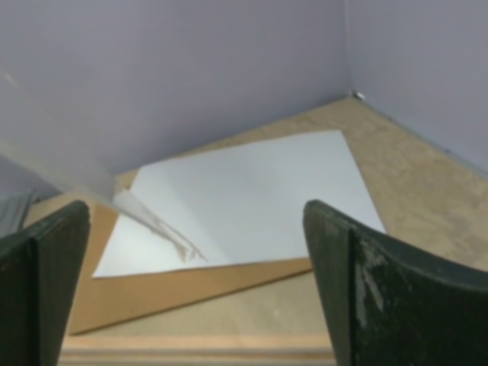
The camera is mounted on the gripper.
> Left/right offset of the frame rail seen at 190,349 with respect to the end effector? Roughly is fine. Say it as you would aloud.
one centimetre left
